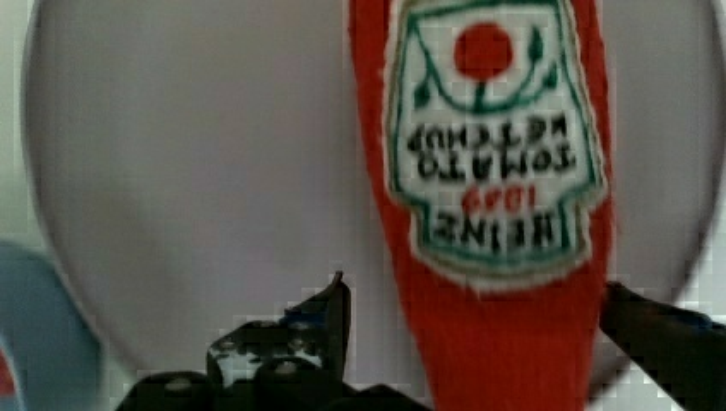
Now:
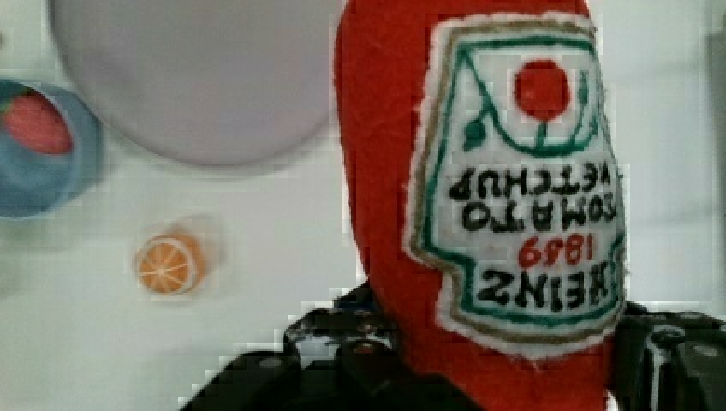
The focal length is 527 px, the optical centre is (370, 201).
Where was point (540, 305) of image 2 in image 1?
moved
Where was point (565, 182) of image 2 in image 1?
moved
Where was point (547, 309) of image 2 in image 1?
moved
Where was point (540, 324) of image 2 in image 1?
moved
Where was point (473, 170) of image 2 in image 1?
moved
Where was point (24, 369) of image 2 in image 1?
out of view
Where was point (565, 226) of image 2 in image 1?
moved
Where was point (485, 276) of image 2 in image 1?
moved
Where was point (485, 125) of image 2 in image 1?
moved
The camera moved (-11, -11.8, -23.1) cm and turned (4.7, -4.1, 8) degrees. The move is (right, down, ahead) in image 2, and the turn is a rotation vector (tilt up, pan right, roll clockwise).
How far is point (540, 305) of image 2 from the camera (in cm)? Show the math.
Match in image 1: it moved, so can't triangulate
Depth by eye ~ 12.4 cm
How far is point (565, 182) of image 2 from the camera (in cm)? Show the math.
Match in image 1: it moved, so can't triangulate
Depth by eye ~ 11.8 cm
